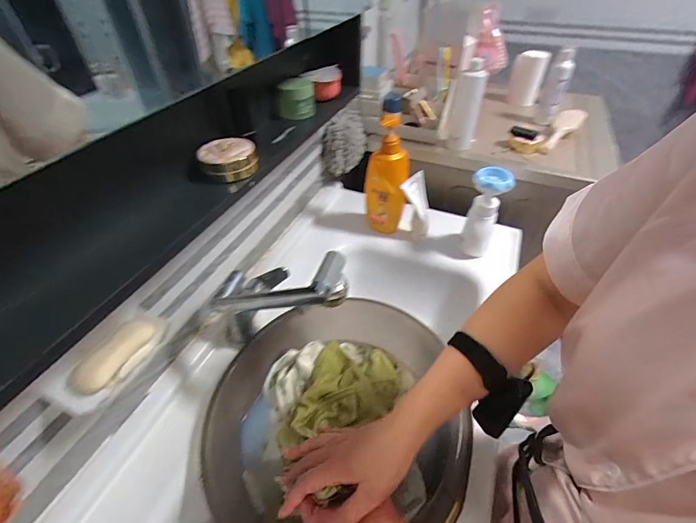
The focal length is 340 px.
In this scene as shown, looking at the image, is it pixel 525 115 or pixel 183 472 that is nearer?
pixel 183 472

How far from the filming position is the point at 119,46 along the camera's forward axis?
6.646ft

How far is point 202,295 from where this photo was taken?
58.1 cm

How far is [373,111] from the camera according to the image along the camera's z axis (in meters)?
0.89

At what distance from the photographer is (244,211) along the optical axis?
0.63 meters

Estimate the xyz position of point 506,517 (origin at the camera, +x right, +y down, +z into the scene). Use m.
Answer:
(0.201, 0.323, 0.431)

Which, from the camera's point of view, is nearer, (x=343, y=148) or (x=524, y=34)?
(x=343, y=148)

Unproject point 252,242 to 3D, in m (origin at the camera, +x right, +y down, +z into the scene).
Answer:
(-0.192, -0.037, 0.687)

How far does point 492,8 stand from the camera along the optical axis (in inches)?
35.67

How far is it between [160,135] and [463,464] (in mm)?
580

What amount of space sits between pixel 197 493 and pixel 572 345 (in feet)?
1.78

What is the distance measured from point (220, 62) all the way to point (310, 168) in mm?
1633

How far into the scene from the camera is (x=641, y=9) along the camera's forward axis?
59.53 inches

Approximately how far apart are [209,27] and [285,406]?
2.05 metres

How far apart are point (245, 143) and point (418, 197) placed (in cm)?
41.5

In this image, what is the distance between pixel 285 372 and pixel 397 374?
0.631 ft

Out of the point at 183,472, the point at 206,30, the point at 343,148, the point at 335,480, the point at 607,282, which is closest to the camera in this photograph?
the point at 607,282

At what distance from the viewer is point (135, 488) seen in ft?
1.57

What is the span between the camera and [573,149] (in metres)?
0.85

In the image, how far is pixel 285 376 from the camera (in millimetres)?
580

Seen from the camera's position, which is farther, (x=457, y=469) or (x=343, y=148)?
(x=343, y=148)

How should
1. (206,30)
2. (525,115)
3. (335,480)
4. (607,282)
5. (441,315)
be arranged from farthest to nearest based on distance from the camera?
(206,30) → (525,115) → (441,315) → (335,480) → (607,282)

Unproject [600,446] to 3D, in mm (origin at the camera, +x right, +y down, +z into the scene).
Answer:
(185, 136, 251)
